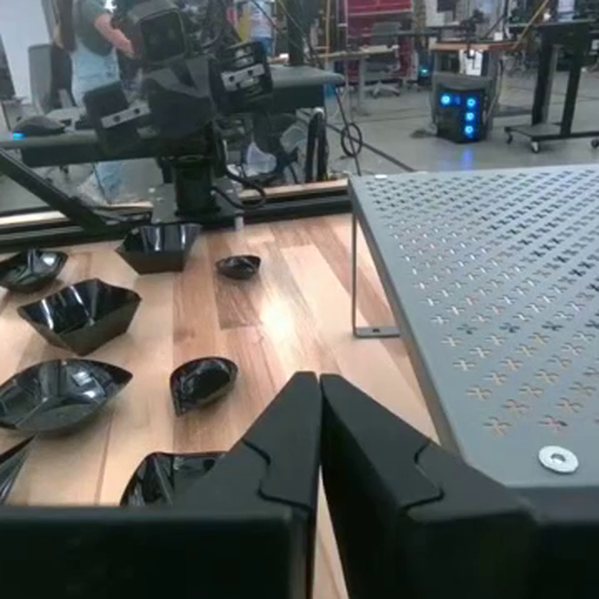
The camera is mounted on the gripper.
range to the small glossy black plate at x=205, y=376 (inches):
16
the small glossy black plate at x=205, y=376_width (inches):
2
